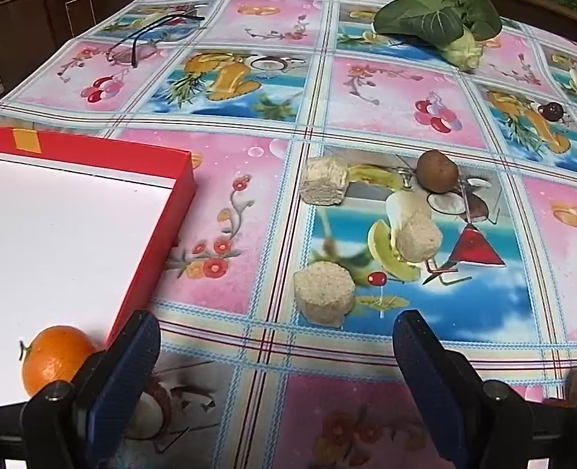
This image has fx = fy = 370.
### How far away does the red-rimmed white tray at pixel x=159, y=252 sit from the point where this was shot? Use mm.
163 millimetres

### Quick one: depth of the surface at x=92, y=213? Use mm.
185 millimetres

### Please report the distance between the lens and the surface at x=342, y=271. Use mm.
161 millimetres

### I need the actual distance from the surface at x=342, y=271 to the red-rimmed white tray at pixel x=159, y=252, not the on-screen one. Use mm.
82 millimetres

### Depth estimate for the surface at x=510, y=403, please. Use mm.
68 millimetres

